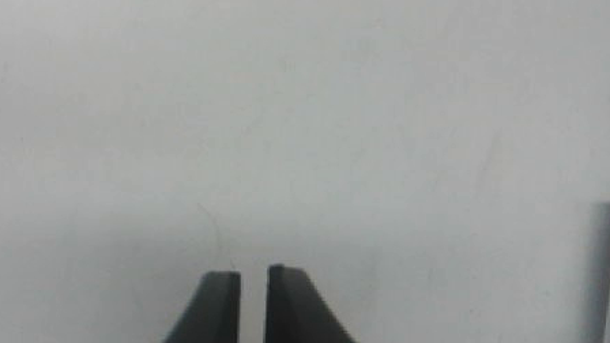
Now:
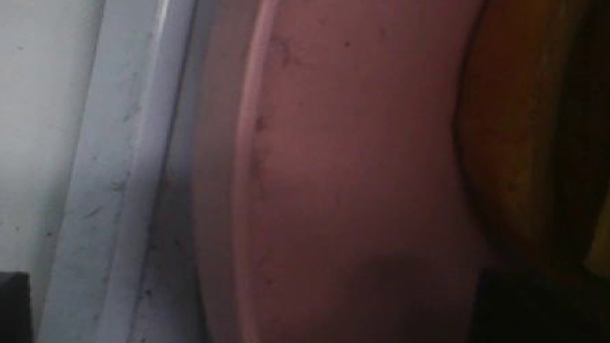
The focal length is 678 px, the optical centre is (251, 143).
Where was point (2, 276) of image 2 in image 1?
on the gripper
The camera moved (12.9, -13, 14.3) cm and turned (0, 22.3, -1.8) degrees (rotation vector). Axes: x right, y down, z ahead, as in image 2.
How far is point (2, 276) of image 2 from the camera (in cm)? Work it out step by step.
Same point in image 1: it moves with the camera, so can't triangulate
Depth by eye ≈ 11.2 cm
